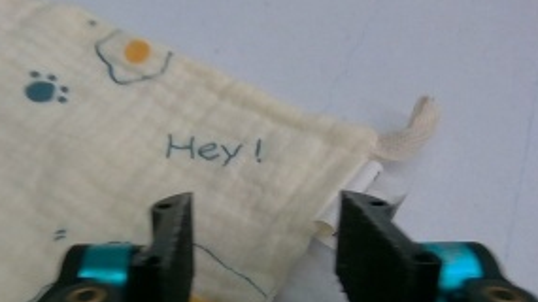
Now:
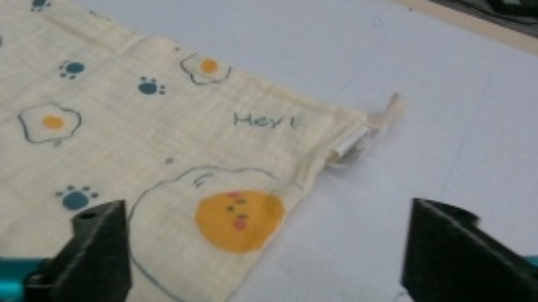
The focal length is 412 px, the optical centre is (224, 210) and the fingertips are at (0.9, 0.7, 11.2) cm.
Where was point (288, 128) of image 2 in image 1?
[250, 162]
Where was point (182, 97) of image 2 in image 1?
[91, 106]
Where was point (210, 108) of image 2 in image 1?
[132, 127]
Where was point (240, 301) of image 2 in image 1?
out of view
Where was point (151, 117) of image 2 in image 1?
[38, 146]
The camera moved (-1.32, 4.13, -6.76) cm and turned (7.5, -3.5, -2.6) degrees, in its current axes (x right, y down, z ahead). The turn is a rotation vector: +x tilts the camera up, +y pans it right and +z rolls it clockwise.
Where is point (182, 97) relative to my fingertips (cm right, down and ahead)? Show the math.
In image 1: (91, 106)
Lens distortion: small
Without the rotation = (91, 106) rotated by (-7.5, 3.5, 2.6) degrees = (125, 158)
Parallax in y = 158 - 97 = 61 px
Pixels from centre = 158 - 210 = -52 px
Depth = (focal length · move down - pixels from centre · move ahead) / parallax = (412 · 4.13 - (-52) · (-6.76)) / 61 = (1701.56 - 351.52) / 61 = 1350.04 / 61 = 22.1 cm
Right of the camera = (x - centre x) · depth / focal length = (182 - 224) · 22.1 / 412 = -2.3 cm
Down from the camera = (y - centre y) · depth / focal length = (97 - 210) · 22.1 / 412 = -6.1 cm
From the fingertips = (right, down, depth) - fingertips = (-2.3, -6.1, 22.1) - (0.9, 0.7, 11.2) = (-3.2, -6.8, 10.9) cm
Between the fingers? no
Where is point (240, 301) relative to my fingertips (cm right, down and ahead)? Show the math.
In image 1: out of view, so can't triangulate
Estimated depth ≈ 15.5 cm
Right of the camera = (x - centre x) · depth / focal length = (240 - 224) · 15.5 / 412 = 0.6 cm
Down from the camera = (y - centre y) · depth / focal length = (301 - 210) · 15.5 / 412 = 3.4 cm
From the fingertips = (right, down, depth) - fingertips = (0.6, 3.4, 15.5) - (0.9, 0.7, 11.2) = (-0.3, 2.7, 4.3) cm
Between the fingers? no
